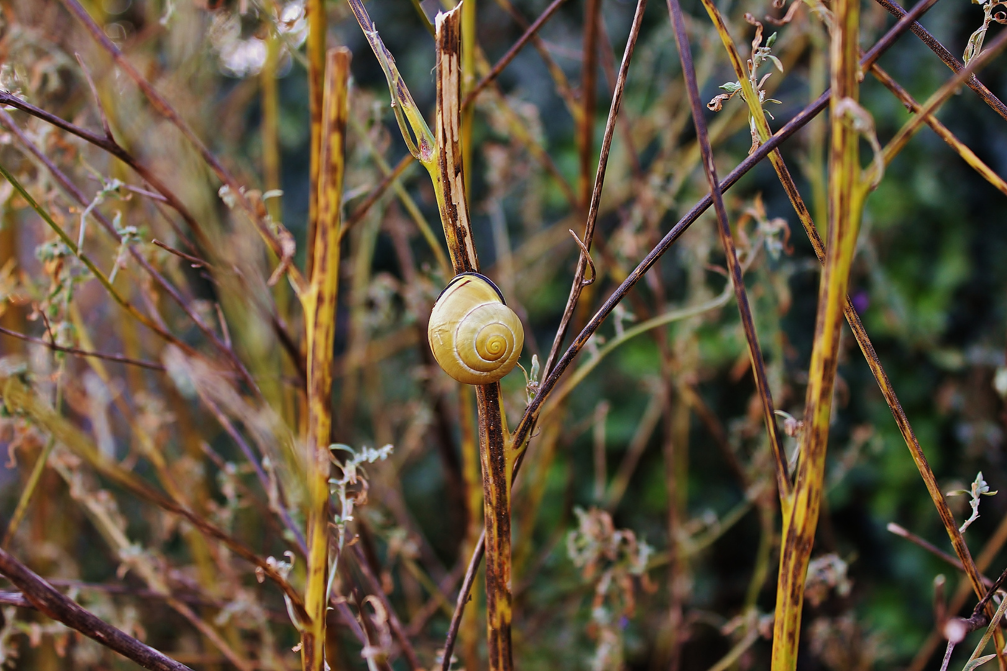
To grasp the snail shell at x=474, y=331, what opening width is needed?
Answer: 1.7 cm
Report the depth value at the snail shell at x=474, y=331.
(A) 7.1 cm
(B) 4.7 cm
(C) 10.9 cm
(D) 16.6 cm
Answer: (D)
